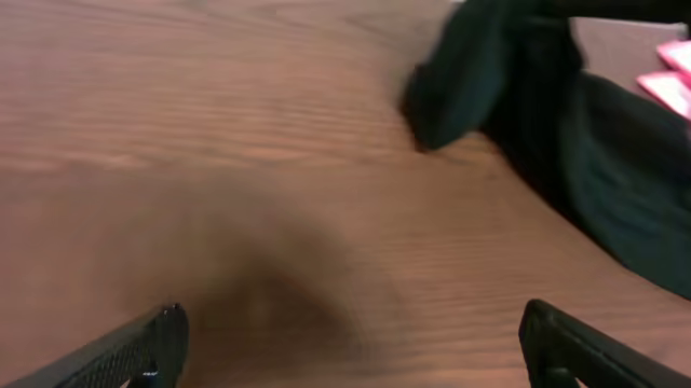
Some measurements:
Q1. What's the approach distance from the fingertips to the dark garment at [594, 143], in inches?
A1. 12.1

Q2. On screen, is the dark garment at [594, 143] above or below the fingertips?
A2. above

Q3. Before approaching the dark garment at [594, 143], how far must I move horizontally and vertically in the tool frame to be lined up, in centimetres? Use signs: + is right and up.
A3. [27.8, -4.9]

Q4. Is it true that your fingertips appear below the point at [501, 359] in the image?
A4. no

